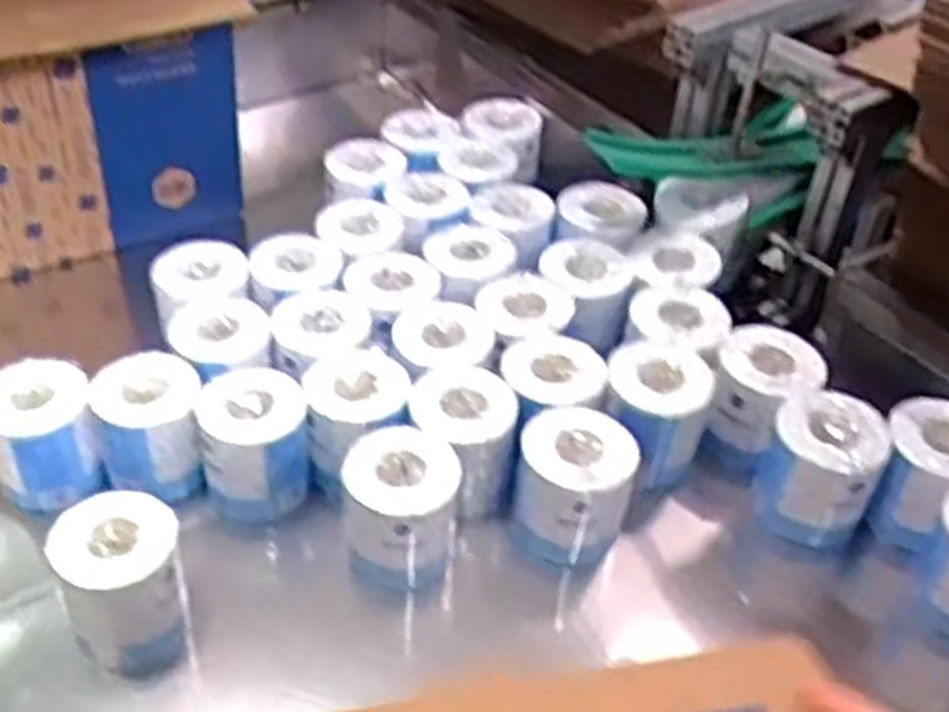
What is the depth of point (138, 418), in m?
0.996
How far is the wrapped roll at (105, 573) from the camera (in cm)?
90.6
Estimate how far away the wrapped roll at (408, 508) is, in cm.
98.7
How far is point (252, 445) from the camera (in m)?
0.994
